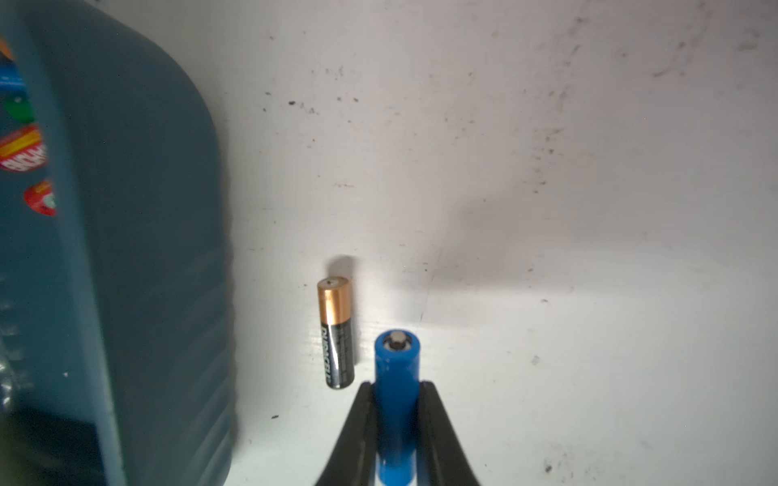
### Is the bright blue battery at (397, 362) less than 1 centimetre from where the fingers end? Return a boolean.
false

